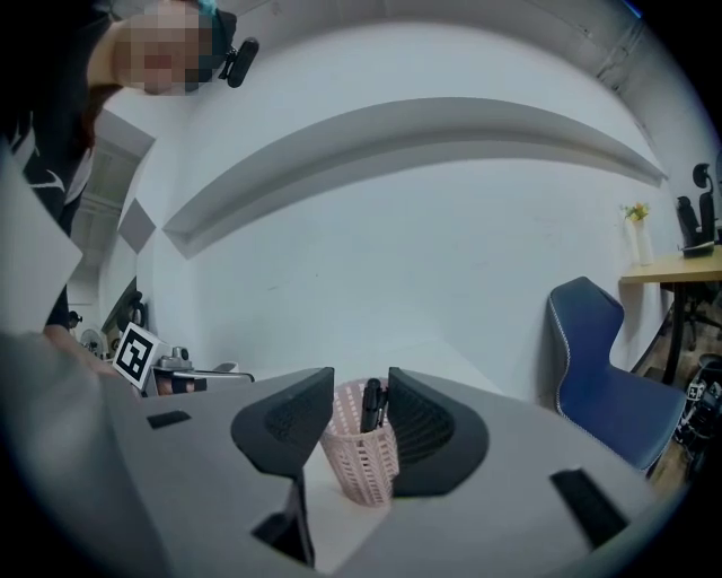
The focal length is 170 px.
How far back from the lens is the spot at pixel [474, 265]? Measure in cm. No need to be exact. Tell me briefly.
The spot at pixel [474, 265] sits 48 cm from the camera.
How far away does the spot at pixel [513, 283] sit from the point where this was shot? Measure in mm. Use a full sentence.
The spot at pixel [513, 283] is at a depth of 456 mm.
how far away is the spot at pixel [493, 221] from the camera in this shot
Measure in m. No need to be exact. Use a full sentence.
The spot at pixel [493, 221] appears at a camera distance of 0.48 m.
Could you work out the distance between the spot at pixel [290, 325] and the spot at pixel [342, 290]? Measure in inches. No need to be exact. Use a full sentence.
A string stretched from the spot at pixel [290, 325] to the spot at pixel [342, 290] would measure 9 in.
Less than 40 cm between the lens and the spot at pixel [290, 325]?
no
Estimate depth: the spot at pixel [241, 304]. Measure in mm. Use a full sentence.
From the lens, the spot at pixel [241, 304] is about 608 mm away.
